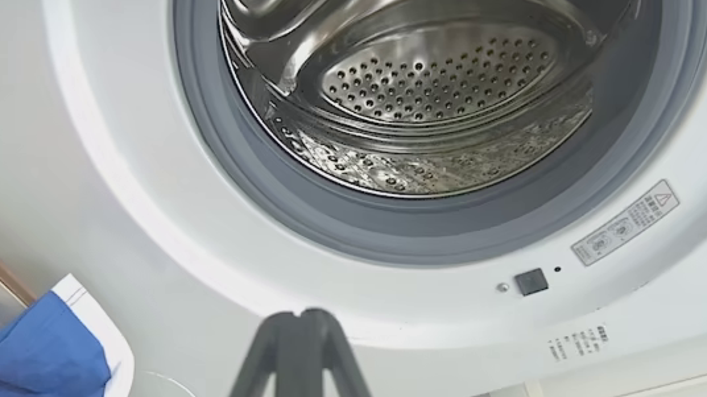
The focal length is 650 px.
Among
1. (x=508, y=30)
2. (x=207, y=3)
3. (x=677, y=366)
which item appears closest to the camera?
(x=207, y=3)

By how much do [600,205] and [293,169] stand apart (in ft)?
0.77

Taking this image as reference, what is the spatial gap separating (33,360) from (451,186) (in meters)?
0.35

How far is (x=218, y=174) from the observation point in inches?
19.85

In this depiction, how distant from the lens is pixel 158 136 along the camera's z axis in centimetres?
49.0

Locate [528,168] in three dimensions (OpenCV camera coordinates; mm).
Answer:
(135, -23, 522)

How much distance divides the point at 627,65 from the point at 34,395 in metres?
0.49

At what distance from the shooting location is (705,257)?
0.49 m

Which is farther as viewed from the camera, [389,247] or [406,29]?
[406,29]

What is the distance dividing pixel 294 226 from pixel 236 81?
4.73 inches

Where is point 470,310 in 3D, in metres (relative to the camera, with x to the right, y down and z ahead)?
(0.099, 0.096, 0.556)

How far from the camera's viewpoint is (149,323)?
22.62 inches

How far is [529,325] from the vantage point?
548 millimetres

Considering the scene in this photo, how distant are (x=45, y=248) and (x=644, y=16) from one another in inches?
18.81

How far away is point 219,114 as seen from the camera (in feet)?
1.57

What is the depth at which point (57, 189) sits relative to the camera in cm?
50.2

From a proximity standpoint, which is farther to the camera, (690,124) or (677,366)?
(677,366)

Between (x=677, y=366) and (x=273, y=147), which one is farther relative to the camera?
(x=677, y=366)

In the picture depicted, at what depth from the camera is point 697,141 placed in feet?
1.51

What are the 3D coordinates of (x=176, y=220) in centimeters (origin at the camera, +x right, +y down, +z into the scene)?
(-14.5, 1.9, 52.8)

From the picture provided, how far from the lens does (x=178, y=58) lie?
0.46 metres

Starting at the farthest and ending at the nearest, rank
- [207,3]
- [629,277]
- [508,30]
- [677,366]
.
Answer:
1. [677,366]
2. [508,30]
3. [629,277]
4. [207,3]

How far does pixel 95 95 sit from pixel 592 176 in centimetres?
36.4
